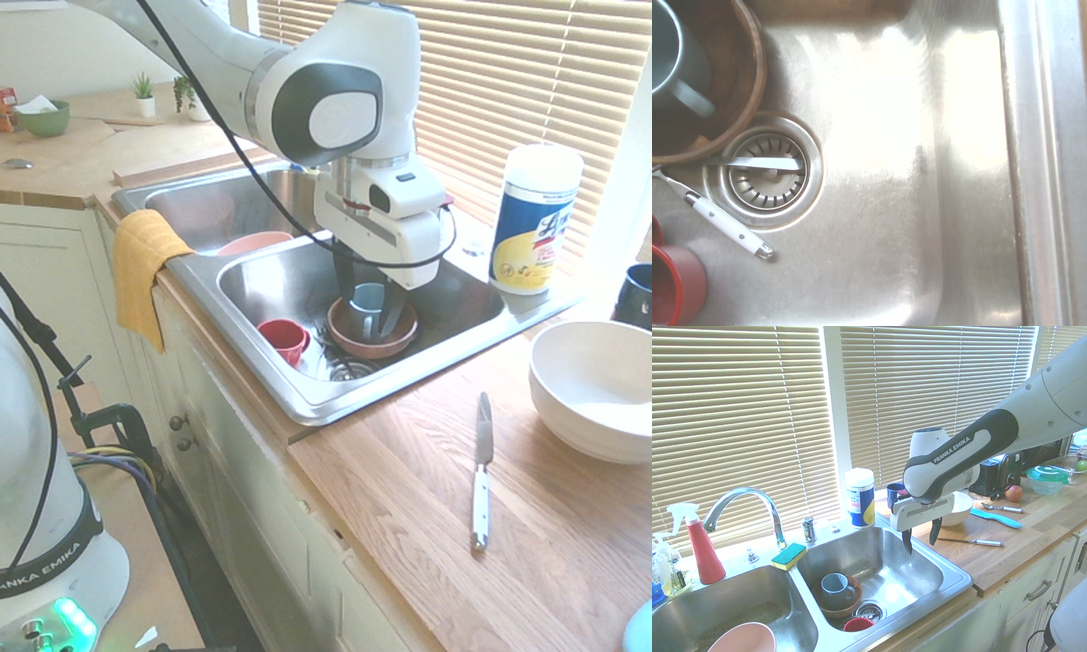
camera-to-pixel <879, 220> distance (mm): 397
the drain at <768, 175> z-depth (mm): 416
viewer distance to pixel <780, 144> (mm): 418
pixel <831, 163> distance from lens (mm): 402
pixel <787, 121> z-depth (mm): 408
spatial distance the drain at <768, 175> to pixel <780, 144> (mm): 33
pixel <741, 307> observed depth (mm): 393
